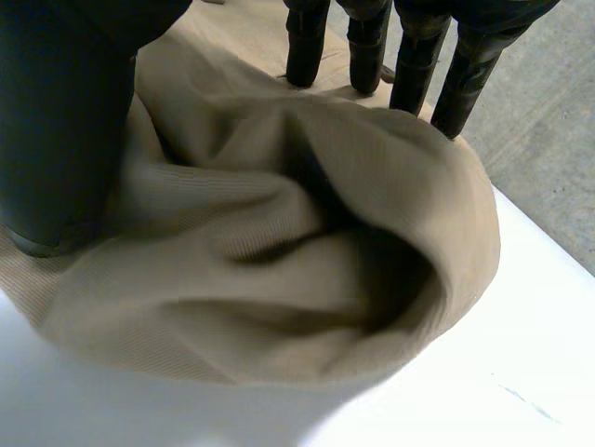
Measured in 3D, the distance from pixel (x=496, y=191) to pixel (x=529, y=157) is 7.5 centimetres.
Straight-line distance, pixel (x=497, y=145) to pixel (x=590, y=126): 12.9 centimetres.
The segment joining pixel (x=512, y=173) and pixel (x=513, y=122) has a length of 8.8 centimetres.
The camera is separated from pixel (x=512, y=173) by 62.8 centimetres.
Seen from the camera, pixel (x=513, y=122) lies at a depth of 62.4 centimetres.
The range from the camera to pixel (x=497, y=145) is 64.2 centimetres.
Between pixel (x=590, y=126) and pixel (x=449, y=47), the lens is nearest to pixel (x=590, y=126).
